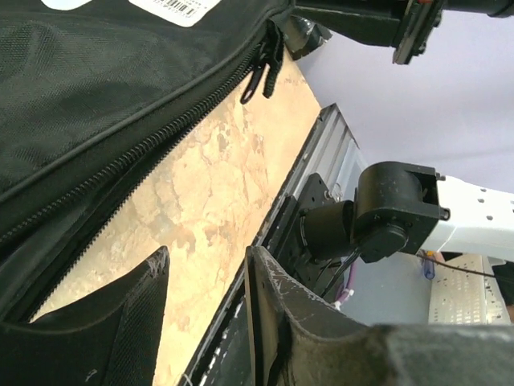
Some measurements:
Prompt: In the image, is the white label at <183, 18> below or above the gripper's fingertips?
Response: above

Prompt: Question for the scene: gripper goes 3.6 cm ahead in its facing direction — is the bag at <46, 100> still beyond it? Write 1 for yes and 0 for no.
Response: 0

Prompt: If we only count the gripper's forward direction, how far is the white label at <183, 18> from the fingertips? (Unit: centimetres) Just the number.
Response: 9.0

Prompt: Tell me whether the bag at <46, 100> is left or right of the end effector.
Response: left

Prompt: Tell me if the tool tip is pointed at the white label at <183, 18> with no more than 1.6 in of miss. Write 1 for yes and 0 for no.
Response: 0

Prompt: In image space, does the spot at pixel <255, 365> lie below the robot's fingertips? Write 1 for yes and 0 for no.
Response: 1

